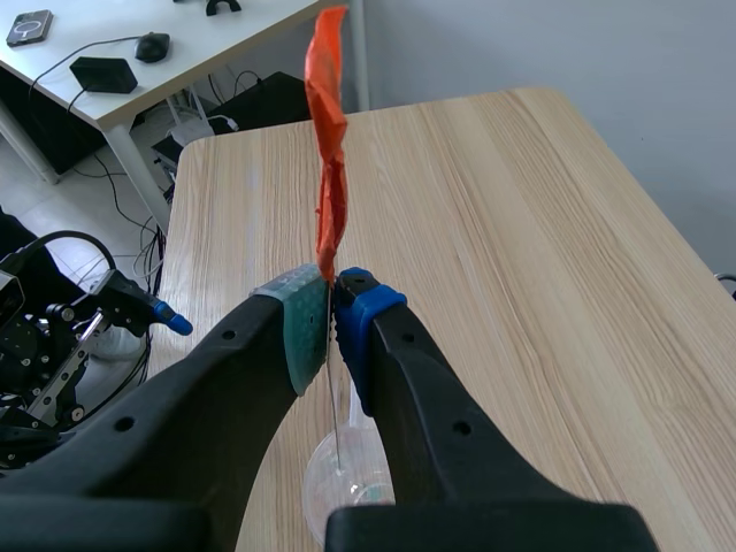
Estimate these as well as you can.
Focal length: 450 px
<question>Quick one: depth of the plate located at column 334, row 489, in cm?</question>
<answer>Around 36 cm</answer>
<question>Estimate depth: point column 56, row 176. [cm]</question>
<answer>Around 182 cm</answer>
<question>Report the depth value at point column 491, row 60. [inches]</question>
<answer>Around 46 in</answer>
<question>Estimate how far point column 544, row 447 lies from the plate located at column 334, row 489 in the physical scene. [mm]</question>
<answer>Around 181 mm</answer>
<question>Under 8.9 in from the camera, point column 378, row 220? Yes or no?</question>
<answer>No</answer>
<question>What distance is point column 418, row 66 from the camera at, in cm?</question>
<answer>Around 140 cm</answer>
